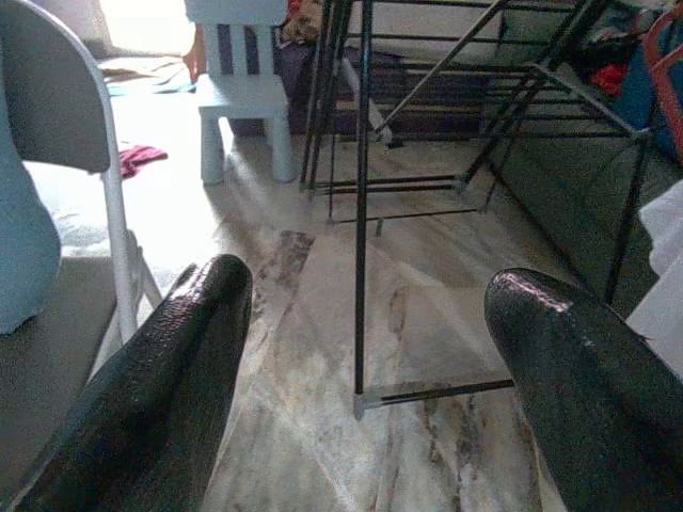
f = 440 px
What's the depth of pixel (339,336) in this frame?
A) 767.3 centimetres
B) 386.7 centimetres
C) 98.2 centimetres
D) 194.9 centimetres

C

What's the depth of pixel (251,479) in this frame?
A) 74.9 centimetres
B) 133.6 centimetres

A

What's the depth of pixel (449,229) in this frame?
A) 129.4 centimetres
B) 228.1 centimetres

A

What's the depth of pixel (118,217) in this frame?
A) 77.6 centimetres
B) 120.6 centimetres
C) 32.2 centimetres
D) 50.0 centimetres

D

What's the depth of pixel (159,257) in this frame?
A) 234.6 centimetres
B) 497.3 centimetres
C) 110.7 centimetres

C

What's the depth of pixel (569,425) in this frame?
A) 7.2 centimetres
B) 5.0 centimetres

A

